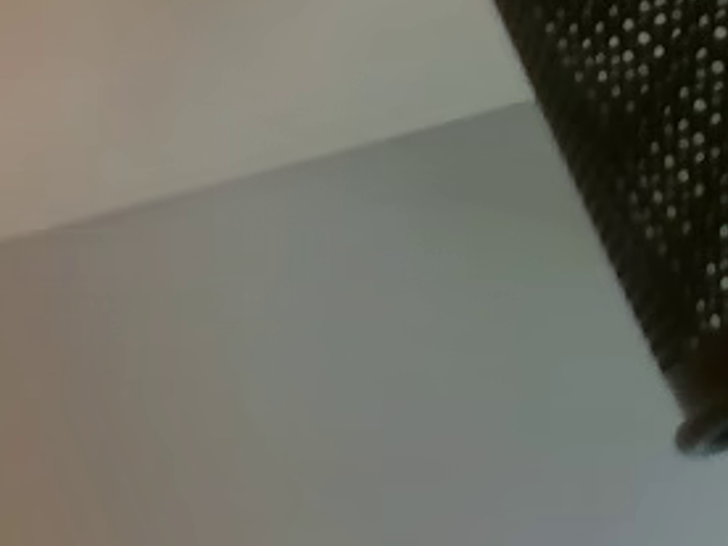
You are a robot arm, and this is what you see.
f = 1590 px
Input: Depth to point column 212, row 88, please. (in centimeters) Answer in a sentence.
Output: Point column 212, row 88 sits 30.1 centimeters from the camera.
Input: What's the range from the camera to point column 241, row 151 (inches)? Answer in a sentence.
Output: Relative to the camera, point column 241, row 151 sits at a depth of 13.3 inches.
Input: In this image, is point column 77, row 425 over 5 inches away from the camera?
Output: yes
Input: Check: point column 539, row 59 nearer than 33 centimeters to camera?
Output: yes
